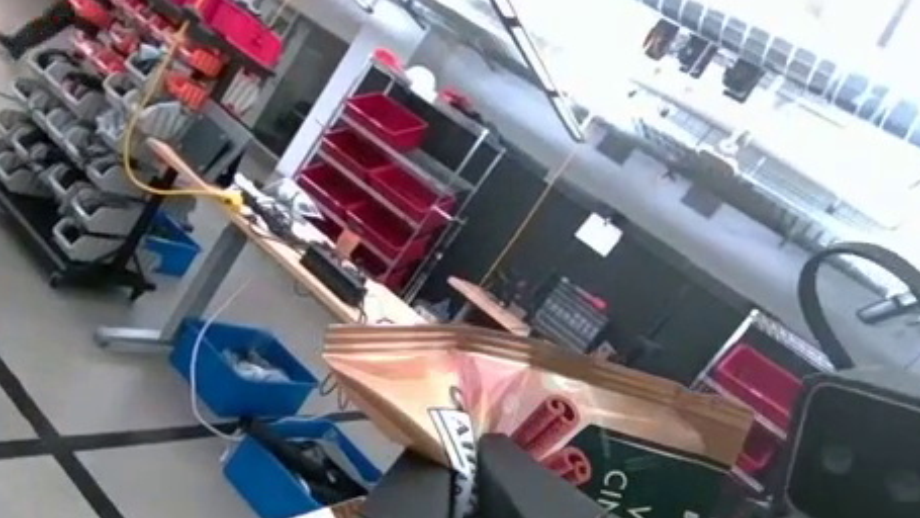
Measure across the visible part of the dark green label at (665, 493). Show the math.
Actual span ≈ 2.3 cm
Edges: (591, 462), (710, 513)
Apparent span = √((710 - 591)² + (513 - 462)²) = 129 px
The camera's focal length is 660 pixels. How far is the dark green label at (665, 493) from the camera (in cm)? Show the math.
Depth = focal length × actual span / apparent span = 660 × 2.3 / 129 = 11.8 cm
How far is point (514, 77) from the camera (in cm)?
524.1
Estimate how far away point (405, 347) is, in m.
0.11
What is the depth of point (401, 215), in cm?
499.9
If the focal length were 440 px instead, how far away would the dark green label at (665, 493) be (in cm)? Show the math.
Depth = focal length × actual span / apparent span = 440 × 2.3 / 129 = 7.8 cm
